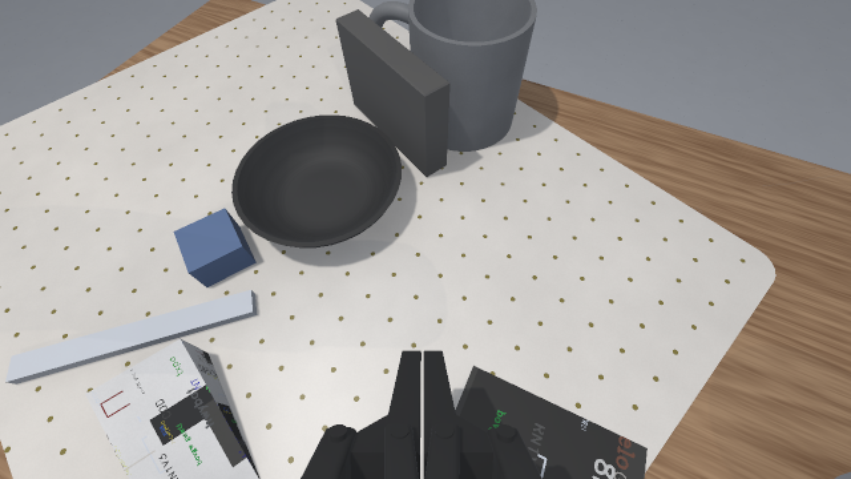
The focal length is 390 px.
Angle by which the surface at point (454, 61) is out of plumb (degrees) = 0°
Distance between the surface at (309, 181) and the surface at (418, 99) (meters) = 0.091 meters
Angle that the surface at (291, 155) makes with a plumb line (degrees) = 47°
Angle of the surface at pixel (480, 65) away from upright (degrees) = 0°
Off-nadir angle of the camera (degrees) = 30°
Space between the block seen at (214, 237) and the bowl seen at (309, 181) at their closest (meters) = 0.007 meters
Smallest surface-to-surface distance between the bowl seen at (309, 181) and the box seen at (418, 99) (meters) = 0.010 meters
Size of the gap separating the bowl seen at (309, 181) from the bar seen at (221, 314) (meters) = 0.029 meters
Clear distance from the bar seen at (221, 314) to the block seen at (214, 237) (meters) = 0.012 meters
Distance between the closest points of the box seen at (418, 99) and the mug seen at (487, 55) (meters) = 0.004 meters
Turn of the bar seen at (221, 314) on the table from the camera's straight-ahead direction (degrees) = 75°
